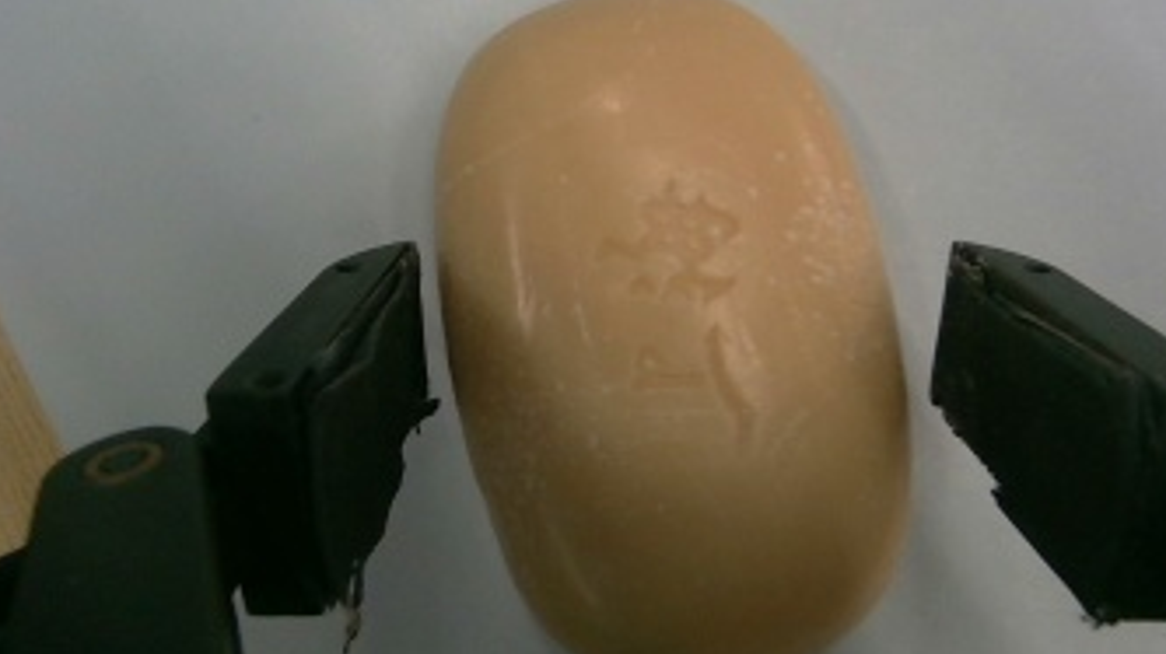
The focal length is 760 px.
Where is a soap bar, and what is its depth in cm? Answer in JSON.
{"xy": [674, 347], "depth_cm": 9.0}
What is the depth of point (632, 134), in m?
0.094
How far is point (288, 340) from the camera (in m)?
0.071
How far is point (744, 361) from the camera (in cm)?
9.1
